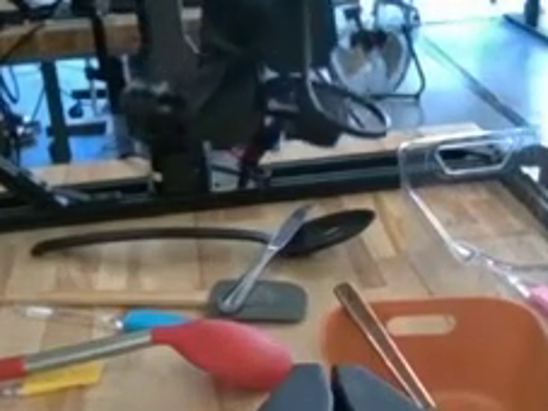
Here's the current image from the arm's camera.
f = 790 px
Q: Is the point at (358, 163) in front of the point at (469, 44), as seen from the camera?
A: yes
Q: What's the camera's distance to the point at (377, 180)?
A: 0.9 m
Q: Which of the point at (298, 339) and the point at (97, 68) is the camera farther from?
A: the point at (97, 68)
Q: Estimate the distance that separates the point at (469, 44) and the point at (358, 163).
A: 3.8 m
Q: Estimate the distance from the camera to the point at (508, 110).
A: 3.5 m
Q: Tell me how far into the scene the point at (484, 124) sits, measured from the camera.
A: 3.4 m
